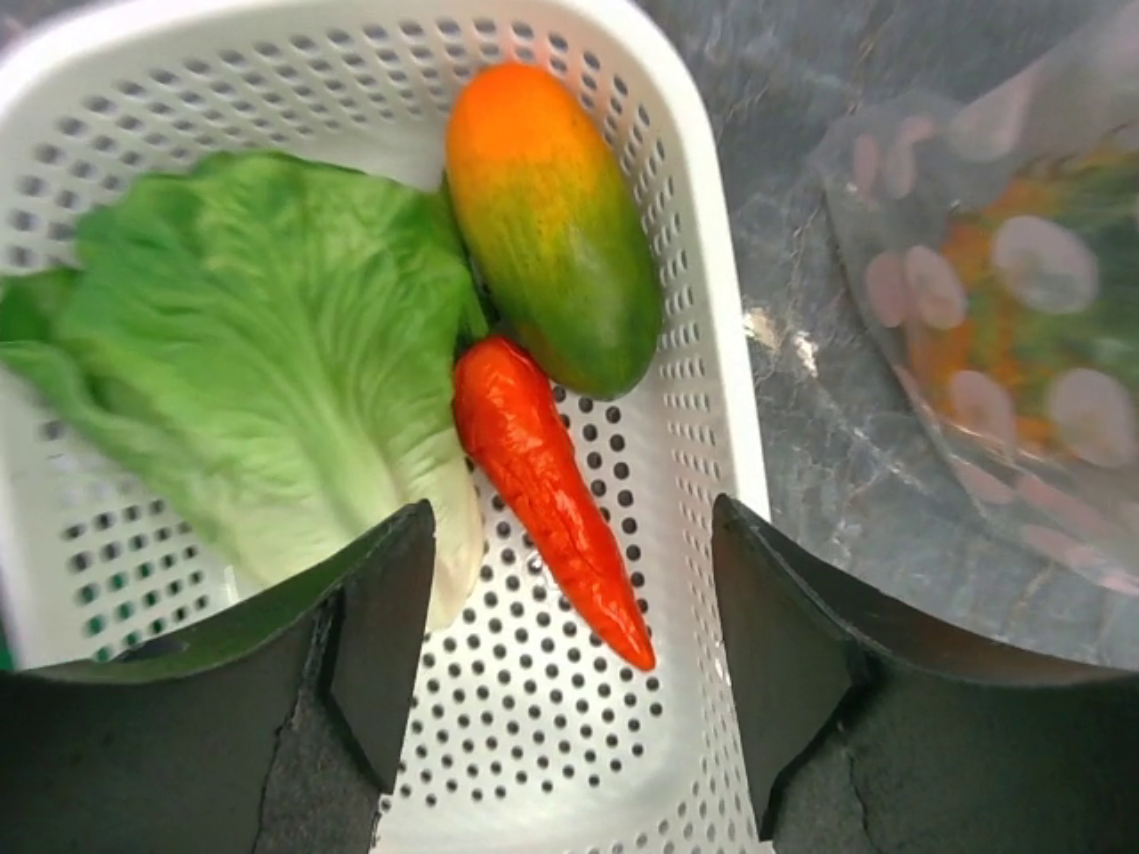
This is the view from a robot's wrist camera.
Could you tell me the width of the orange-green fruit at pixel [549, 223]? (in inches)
roughly 2.3 in
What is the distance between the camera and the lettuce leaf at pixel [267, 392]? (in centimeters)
roughly 20.4 cm
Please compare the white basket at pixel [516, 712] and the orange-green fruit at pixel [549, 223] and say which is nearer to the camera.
the orange-green fruit
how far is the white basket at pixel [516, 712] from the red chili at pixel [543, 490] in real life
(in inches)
roughly 4.4 in
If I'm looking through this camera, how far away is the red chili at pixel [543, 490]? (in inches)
roughly 10.4 in
